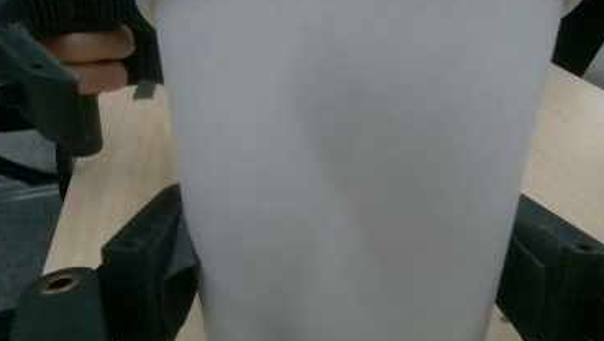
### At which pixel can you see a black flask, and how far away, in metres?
I'd need a view that shows the black flask, and this one doesn't.

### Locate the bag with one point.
This photo doesn't show any bag.

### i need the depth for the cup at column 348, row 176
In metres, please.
Roughly 0.052 m.

